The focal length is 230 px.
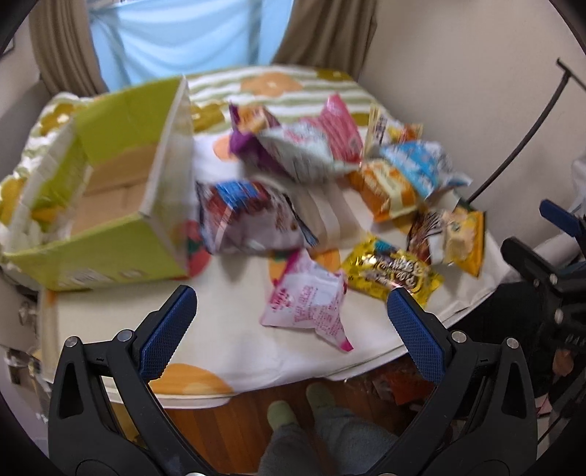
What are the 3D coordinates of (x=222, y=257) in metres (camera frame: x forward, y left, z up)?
(0.262, 0.085, -0.040)

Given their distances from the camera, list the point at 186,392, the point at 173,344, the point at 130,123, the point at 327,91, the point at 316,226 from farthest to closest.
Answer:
the point at 327,91, the point at 130,123, the point at 316,226, the point at 186,392, the point at 173,344

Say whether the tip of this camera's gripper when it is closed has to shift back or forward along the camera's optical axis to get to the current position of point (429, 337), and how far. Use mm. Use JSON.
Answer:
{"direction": "back", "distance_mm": 64}

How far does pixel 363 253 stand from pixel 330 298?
0.101m

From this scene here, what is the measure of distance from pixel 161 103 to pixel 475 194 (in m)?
0.835

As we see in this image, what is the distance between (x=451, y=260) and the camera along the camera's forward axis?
228mm

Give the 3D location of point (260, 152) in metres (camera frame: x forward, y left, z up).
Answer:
(0.315, 0.047, 0.105)

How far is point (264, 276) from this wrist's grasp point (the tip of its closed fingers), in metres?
0.132

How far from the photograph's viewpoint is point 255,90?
0.883 m

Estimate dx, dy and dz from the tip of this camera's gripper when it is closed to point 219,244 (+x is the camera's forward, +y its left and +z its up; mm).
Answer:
(63, 65, 17)

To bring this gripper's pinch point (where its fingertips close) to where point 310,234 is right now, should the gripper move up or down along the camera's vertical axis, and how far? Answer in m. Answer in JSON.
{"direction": "up", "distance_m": 0.023}

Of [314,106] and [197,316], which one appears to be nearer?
[197,316]

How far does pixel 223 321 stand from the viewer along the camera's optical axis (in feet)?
0.719

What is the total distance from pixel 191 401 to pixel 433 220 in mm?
359

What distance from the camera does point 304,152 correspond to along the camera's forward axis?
246mm

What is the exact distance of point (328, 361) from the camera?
0.200m

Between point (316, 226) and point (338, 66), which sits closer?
point (316, 226)

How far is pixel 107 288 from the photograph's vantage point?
21.1 cm

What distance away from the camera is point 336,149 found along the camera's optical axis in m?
0.324

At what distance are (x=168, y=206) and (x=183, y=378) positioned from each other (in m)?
0.177

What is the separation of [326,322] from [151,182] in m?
0.191

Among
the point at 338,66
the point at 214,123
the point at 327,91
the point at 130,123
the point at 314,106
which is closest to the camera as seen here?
the point at 130,123

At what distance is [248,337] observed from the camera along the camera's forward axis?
211mm

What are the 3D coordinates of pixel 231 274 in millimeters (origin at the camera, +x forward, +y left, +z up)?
(252, 71, -58)

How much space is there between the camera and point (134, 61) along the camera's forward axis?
0.914m

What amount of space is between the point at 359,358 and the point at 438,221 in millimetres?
196
